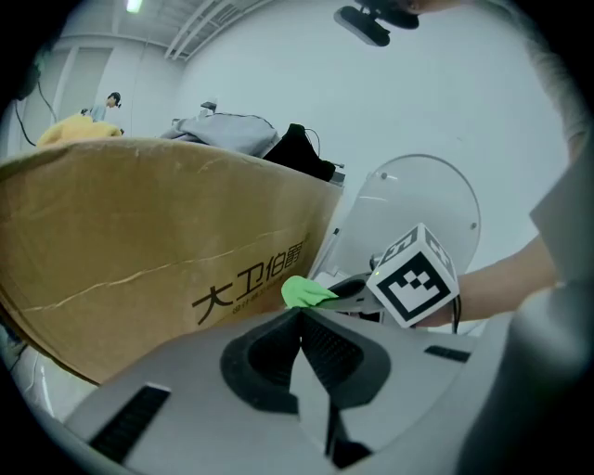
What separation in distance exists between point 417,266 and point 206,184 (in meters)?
0.21

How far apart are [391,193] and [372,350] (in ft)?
1.20

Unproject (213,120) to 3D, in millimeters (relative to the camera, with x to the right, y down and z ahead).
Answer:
(-202, -287, 250)

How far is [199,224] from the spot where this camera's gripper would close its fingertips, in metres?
0.14

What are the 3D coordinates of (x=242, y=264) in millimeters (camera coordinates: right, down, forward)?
(-98, 49, 240)

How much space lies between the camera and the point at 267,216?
237 millimetres

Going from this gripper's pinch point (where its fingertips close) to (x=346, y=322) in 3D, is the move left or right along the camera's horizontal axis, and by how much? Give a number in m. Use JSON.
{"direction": "right", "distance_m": 0.022}

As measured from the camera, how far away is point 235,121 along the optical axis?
0.27 metres

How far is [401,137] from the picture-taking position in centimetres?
40.5

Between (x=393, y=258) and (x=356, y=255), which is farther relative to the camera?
(x=356, y=255)

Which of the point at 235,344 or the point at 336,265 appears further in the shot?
the point at 336,265

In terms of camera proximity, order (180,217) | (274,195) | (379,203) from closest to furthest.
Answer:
(180,217) → (274,195) → (379,203)

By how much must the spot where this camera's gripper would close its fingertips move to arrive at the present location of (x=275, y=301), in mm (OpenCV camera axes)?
(-84, 169, 346)

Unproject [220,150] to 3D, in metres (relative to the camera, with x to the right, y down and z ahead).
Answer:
(-0.072, -0.082, 0.110)

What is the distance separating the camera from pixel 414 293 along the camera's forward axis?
0.328ft

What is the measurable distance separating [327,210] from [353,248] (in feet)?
0.64

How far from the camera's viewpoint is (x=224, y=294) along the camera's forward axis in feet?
0.74

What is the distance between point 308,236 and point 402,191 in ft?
1.00

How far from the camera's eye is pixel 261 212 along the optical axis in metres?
0.22

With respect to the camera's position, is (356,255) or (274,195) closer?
(274,195)

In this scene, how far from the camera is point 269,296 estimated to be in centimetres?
40.1

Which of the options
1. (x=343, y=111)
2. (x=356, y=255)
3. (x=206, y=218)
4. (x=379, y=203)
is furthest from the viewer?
(x=343, y=111)

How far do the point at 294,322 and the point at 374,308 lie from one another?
0.09 meters

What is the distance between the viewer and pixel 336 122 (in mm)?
514

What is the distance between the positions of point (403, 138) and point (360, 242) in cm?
47.4

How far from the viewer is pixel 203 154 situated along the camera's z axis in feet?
0.32

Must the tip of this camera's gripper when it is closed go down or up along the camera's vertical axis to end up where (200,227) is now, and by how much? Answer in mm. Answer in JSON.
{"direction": "up", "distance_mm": 65}
